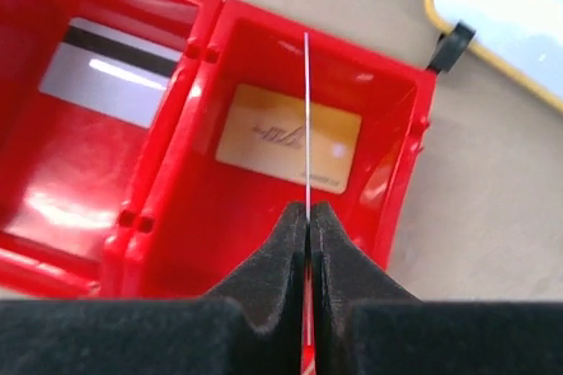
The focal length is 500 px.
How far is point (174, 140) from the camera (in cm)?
24.0
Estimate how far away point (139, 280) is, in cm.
23.5
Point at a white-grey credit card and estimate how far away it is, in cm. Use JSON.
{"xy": [107, 70], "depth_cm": 31.7}
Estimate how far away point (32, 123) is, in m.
0.306
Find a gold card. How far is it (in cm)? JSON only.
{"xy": [262, 139], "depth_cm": 32.2}
